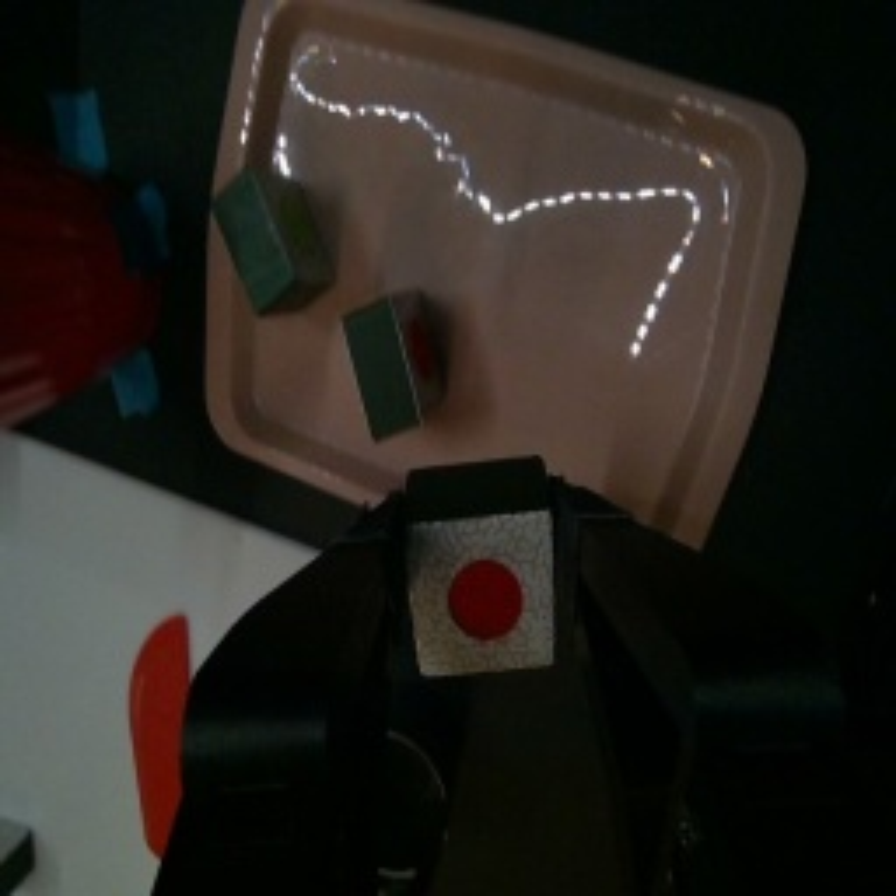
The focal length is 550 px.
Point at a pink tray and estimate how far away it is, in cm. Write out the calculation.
Pixel: (526, 145)
Edge pixels: (210, 223), (780, 318)
Span in the image = √((780 - 210)² + (318 - 223)²) = 578 px
Physical span ≈ 20.7 cm
Depth = focal length × physical span / span in the image = 550 × 20.7 / 578 = 19.7 cm
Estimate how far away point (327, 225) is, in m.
0.227
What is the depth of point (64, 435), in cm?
27.2
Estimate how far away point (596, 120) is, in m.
0.202
